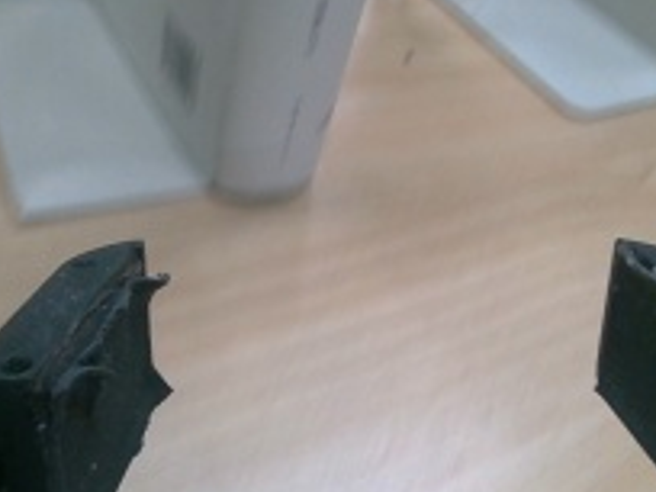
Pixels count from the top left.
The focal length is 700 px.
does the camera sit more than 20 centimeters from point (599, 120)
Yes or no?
Yes.
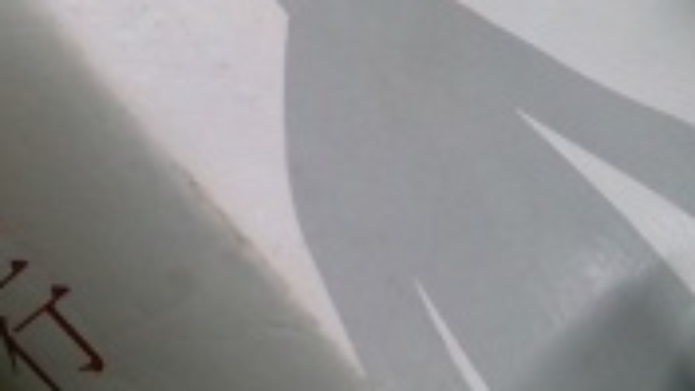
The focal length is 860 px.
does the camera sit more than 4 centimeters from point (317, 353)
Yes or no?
Yes.
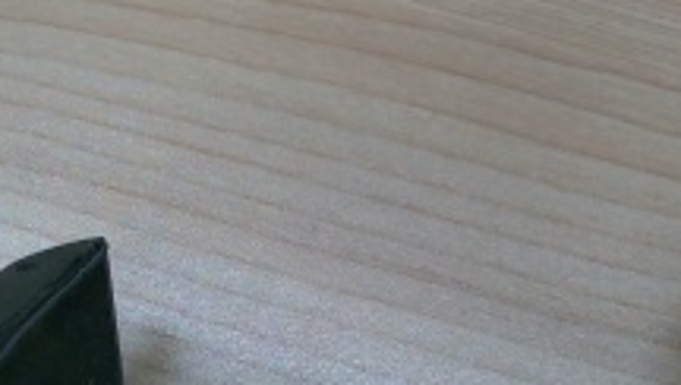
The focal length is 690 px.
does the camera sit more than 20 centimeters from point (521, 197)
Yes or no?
No.
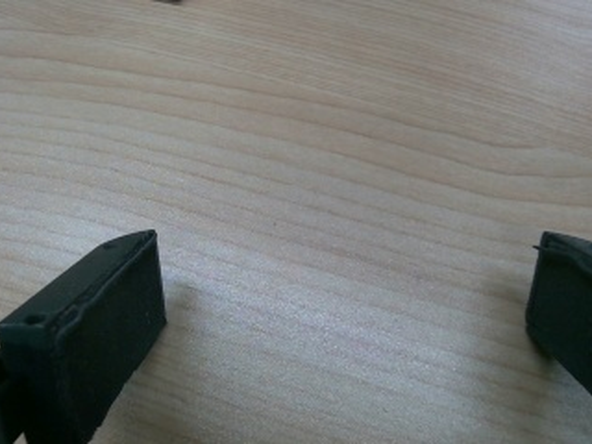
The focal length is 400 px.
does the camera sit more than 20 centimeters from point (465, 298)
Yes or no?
No.
